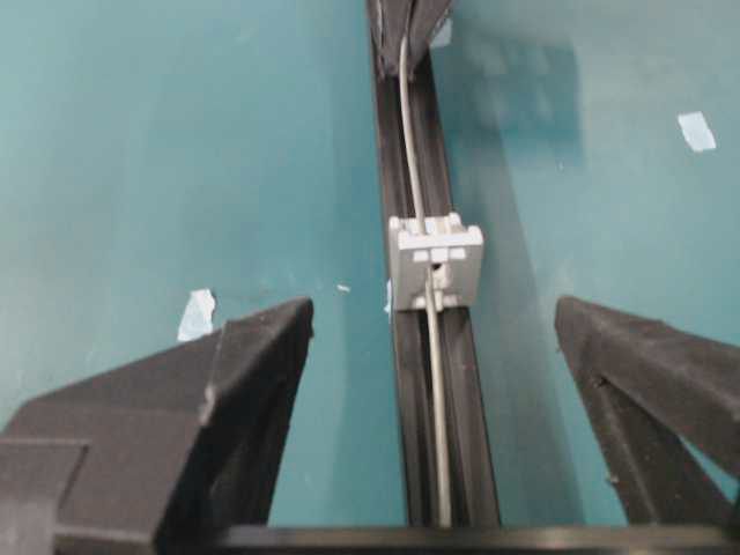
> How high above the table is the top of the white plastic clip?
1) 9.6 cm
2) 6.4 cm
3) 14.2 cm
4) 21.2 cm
2
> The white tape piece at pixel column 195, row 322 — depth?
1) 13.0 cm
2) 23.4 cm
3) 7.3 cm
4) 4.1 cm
2
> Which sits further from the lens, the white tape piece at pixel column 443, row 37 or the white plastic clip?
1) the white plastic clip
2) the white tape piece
2
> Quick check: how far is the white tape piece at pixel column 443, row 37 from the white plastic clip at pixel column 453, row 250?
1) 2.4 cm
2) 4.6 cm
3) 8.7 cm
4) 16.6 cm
4
